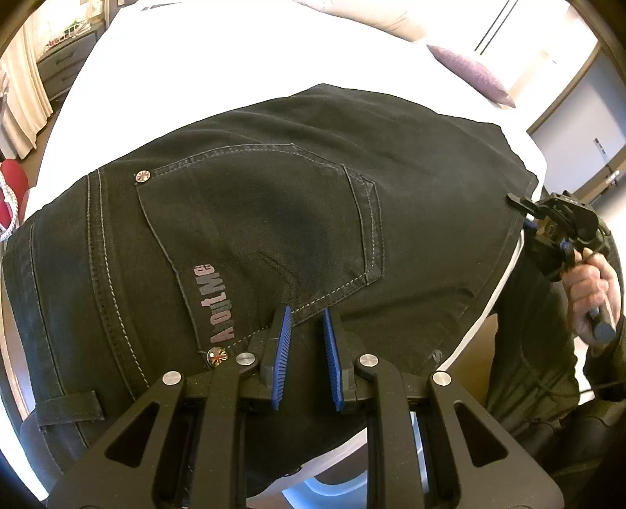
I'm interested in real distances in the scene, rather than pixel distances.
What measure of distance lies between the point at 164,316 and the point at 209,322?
27 millimetres

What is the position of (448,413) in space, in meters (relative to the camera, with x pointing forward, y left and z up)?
(0.053, -0.041, -0.046)

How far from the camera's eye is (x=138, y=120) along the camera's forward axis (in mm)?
183

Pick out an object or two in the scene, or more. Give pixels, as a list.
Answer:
- white bed (235, 67)

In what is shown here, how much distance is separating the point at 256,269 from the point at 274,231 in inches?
1.17

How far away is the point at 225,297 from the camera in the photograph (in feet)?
0.450

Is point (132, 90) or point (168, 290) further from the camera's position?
point (132, 90)

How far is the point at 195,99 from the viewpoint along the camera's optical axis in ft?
0.695

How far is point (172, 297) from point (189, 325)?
0.019 metres

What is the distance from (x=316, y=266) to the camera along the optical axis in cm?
16.1

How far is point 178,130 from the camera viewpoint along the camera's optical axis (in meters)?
0.182

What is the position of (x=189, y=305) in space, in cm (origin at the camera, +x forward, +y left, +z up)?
(12.2, 6.6, -2.7)

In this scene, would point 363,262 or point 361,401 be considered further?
point 363,262

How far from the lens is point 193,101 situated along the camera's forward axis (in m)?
0.210

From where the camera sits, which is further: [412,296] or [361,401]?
[412,296]

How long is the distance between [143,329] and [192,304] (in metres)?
0.033

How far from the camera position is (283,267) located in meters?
0.158

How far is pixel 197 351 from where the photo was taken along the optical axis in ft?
0.376
